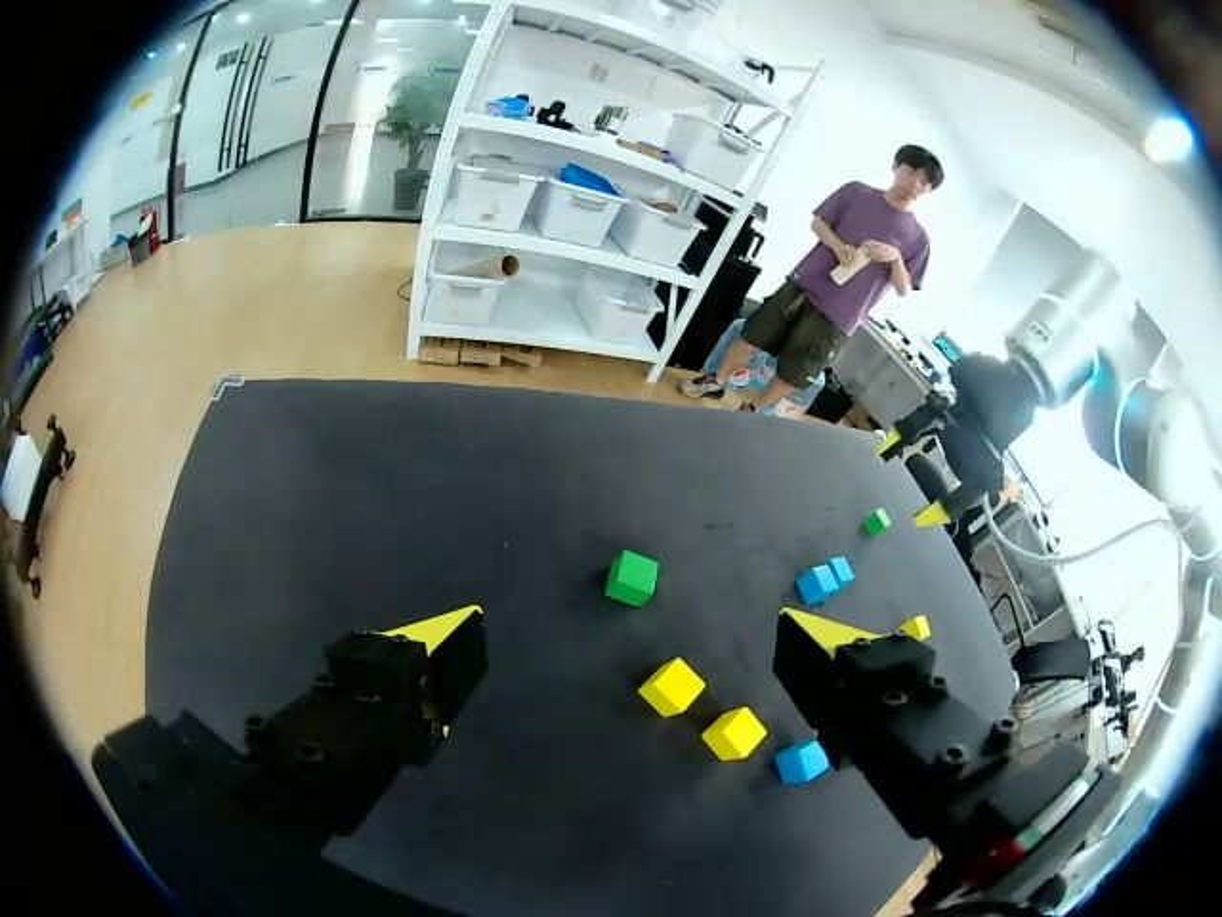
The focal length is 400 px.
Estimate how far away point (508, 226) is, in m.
1.146
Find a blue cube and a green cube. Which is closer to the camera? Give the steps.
Blue cube: pixel (799, 763), depth ~ 23.1 cm
Green cube: pixel (634, 574), depth ~ 29.7 cm
Comparison: 23.1 < 29.7
Answer: blue cube
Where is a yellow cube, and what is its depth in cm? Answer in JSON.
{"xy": [736, 734], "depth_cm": 23.3}
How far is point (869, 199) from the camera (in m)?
1.039
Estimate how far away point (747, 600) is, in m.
0.356
